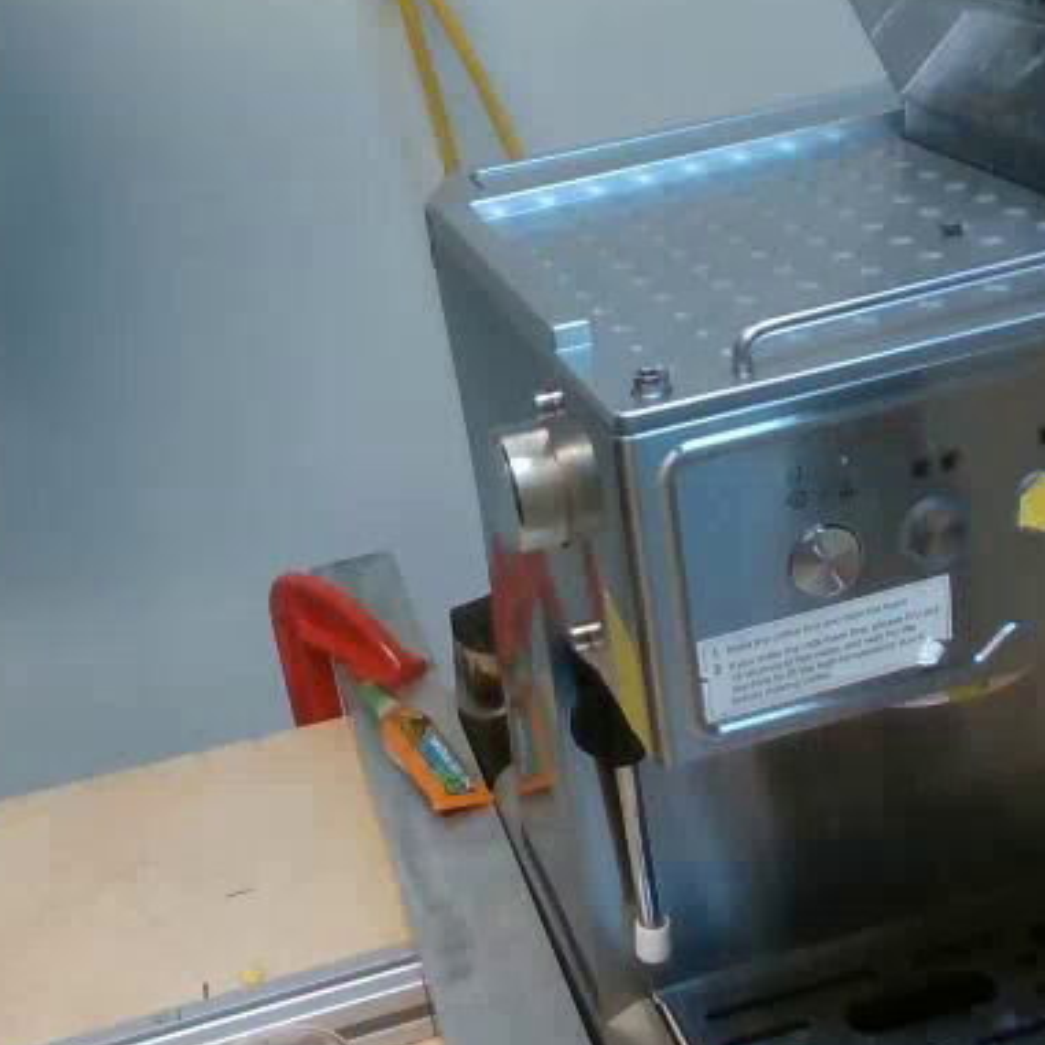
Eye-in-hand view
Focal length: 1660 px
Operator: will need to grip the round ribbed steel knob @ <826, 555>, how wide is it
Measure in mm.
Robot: Roughly 19 mm.
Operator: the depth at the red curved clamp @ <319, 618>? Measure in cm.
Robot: Roughly 87.8 cm.
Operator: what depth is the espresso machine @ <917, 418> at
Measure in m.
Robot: Roughly 0.404 m.
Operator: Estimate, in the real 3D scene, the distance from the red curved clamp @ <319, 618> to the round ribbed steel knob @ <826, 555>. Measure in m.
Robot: Roughly 0.497 m.
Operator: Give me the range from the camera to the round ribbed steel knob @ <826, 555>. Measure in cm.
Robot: Roughly 41.5 cm.
